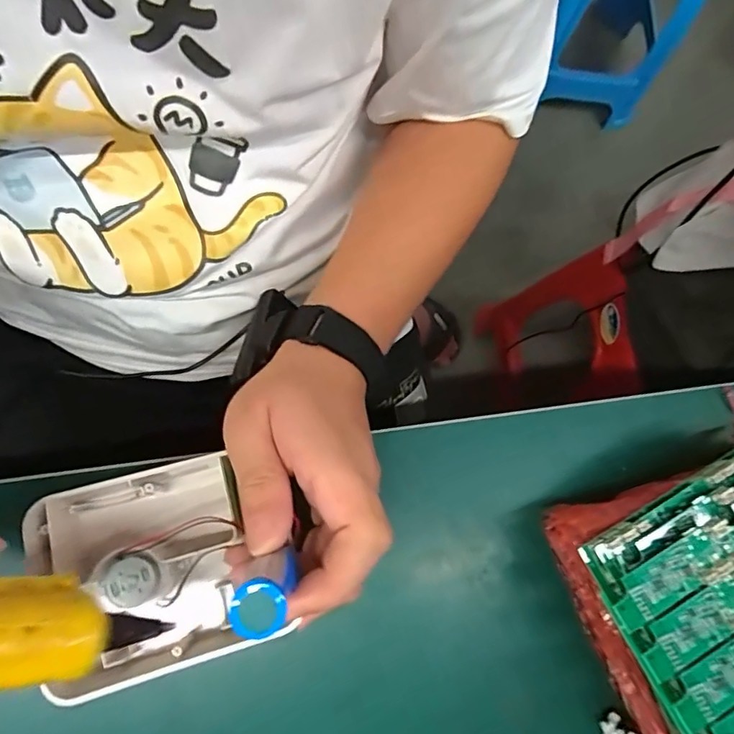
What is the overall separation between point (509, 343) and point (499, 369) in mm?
64

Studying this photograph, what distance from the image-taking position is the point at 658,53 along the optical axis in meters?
1.165

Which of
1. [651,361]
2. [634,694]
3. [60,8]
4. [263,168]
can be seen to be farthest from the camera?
[651,361]

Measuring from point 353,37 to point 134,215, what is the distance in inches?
7.03

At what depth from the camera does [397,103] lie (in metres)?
0.346

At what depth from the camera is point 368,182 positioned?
354 mm

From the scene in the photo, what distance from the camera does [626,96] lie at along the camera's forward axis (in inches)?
50.90

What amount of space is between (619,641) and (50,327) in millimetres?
455

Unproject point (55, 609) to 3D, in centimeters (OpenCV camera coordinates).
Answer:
(-11.5, 9.0, 18.4)

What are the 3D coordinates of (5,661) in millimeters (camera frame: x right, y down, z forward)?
(-120, 98, 166)

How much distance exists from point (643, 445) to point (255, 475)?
0.867 feet

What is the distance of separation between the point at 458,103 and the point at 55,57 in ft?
0.737

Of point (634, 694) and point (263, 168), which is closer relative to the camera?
point (634, 694)

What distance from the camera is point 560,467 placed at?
339 millimetres

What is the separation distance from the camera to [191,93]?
26.6 centimetres

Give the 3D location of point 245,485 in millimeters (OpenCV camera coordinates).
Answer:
(-55, 53, 223)

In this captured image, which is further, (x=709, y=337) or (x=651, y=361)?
(x=651, y=361)

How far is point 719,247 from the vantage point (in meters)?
0.502

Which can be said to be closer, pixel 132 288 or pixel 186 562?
pixel 186 562

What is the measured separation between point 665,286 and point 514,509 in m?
0.388

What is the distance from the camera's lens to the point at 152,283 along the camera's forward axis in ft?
1.131

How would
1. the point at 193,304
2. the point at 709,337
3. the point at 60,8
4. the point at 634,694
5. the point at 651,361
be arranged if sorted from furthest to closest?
1. the point at 651,361
2. the point at 709,337
3. the point at 193,304
4. the point at 634,694
5. the point at 60,8

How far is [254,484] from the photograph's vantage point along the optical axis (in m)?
0.220
